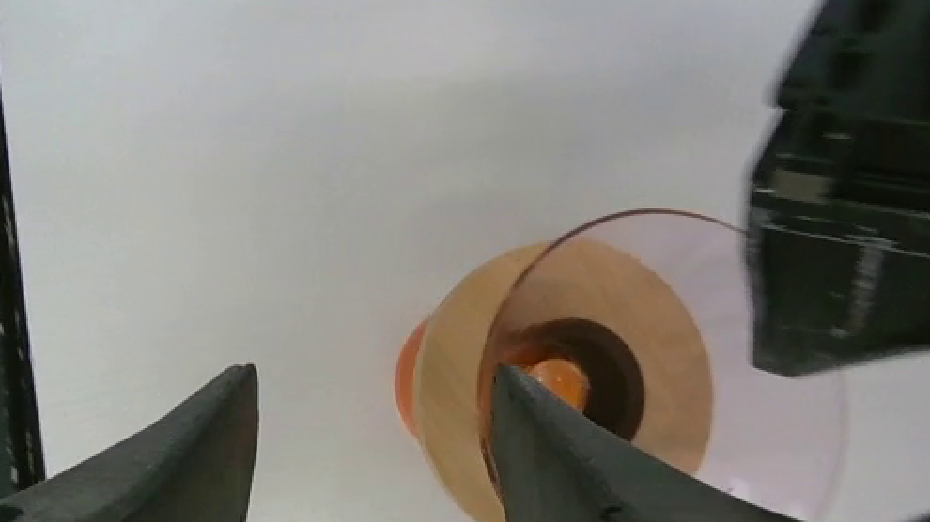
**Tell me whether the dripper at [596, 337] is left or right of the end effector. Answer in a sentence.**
The dripper at [596, 337] is positioned to the gripper's right.

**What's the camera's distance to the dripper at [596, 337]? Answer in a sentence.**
The z-distance from the camera to the dripper at [596, 337] is 284 mm.

